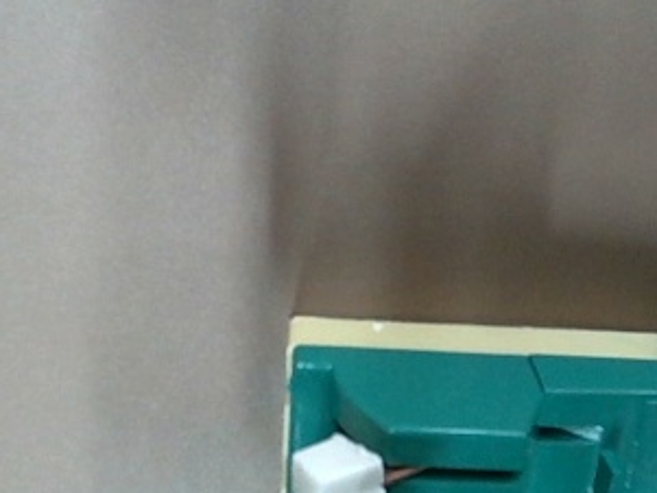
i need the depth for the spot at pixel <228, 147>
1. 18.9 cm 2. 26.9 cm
1
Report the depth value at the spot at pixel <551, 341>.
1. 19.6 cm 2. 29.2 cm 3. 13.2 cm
1
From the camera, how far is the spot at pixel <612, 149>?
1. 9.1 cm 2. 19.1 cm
2
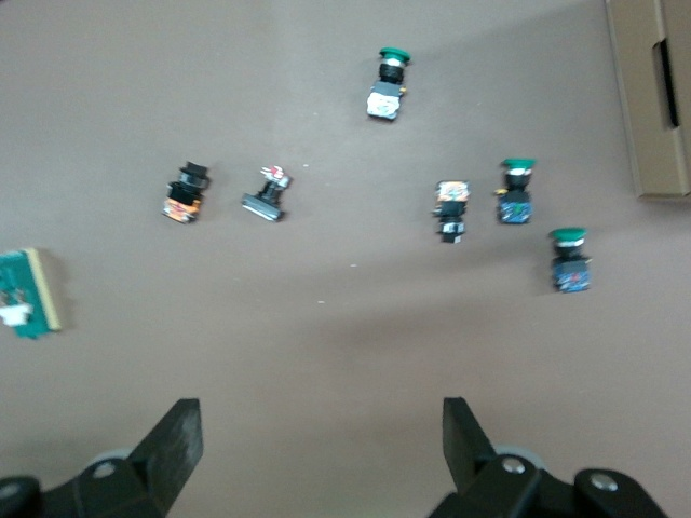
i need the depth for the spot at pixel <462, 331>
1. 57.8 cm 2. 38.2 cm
1
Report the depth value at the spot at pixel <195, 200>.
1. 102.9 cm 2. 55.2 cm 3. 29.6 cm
2
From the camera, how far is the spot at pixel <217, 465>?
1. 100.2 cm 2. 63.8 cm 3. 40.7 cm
2
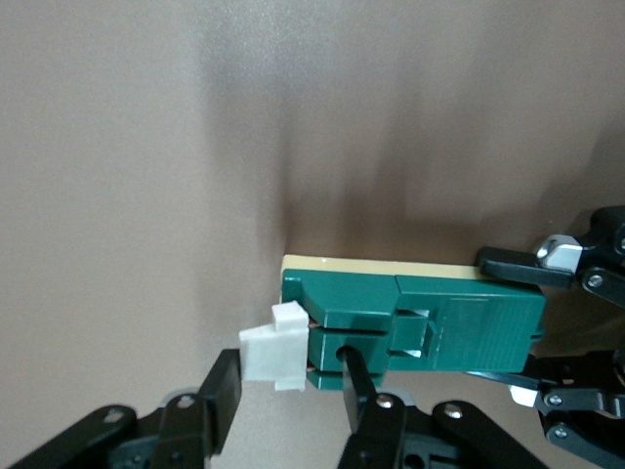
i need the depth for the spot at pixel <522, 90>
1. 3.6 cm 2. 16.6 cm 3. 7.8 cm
2
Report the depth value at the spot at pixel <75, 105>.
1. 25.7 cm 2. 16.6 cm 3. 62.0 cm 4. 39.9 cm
2
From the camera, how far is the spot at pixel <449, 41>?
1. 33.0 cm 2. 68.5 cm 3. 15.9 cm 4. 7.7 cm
3
